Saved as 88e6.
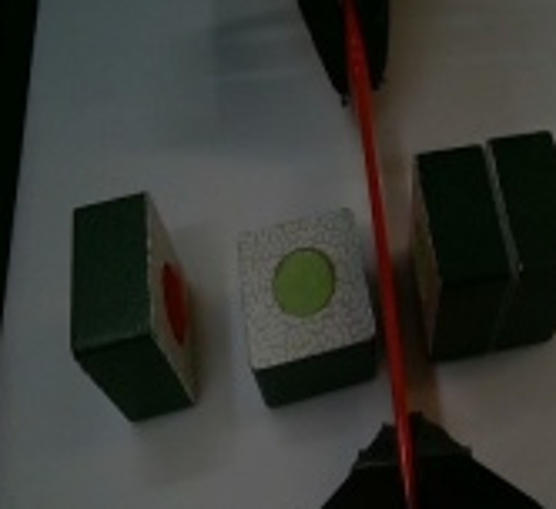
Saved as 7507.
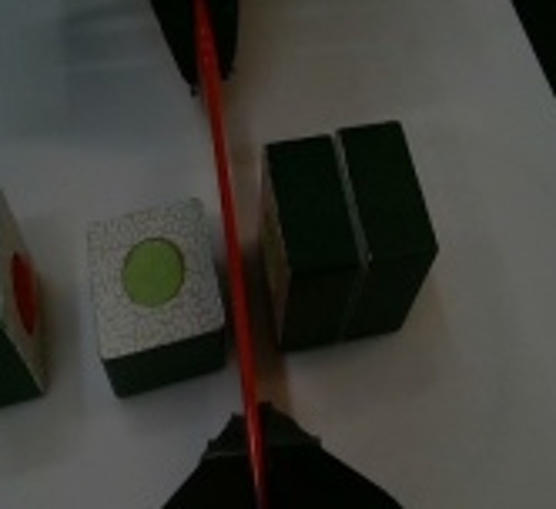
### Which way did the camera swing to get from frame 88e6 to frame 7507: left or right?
Right

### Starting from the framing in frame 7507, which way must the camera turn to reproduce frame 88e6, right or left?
Left

